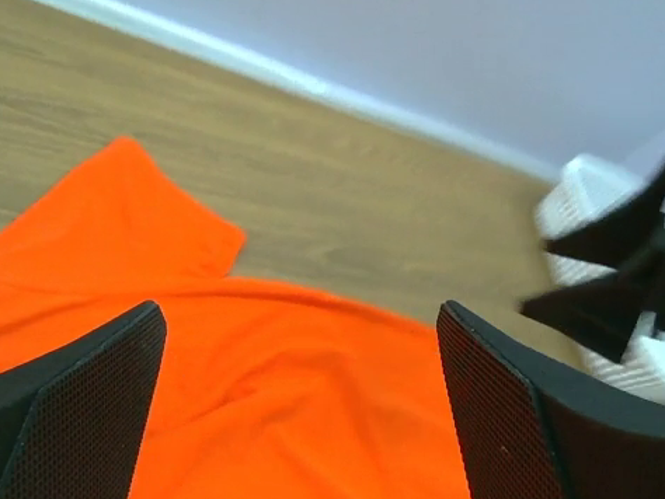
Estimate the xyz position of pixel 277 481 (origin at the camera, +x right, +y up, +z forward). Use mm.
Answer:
(-42, -175, 413)

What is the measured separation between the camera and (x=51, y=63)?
1.637ft

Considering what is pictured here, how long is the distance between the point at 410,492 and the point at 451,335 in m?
0.377

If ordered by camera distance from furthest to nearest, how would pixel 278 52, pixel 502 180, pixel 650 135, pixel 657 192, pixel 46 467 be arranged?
pixel 650 135 > pixel 502 180 > pixel 278 52 > pixel 657 192 > pixel 46 467

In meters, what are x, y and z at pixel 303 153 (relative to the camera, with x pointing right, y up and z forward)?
(-0.033, 0.108, 0.616)

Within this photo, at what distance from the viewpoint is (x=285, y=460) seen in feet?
1.391

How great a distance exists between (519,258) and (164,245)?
47.2 centimetres

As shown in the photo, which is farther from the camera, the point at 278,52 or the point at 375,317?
the point at 278,52

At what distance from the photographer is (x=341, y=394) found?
1.574 ft

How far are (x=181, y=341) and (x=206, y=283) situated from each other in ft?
0.184

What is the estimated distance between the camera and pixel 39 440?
85mm

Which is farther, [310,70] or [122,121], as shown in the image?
[310,70]

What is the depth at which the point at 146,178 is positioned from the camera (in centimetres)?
48.8

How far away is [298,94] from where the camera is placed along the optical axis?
0.664m

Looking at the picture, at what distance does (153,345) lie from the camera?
14.3 centimetres

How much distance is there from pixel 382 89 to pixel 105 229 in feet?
1.474

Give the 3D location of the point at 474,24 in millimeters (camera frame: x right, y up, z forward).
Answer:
(176, 279, 680)

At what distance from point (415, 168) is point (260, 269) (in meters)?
0.298

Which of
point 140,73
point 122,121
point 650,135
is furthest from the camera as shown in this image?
point 650,135

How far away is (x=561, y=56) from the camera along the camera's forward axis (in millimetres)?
744

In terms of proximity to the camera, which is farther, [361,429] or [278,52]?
[278,52]

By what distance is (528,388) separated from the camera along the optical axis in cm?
8.9

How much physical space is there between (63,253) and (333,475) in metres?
0.273
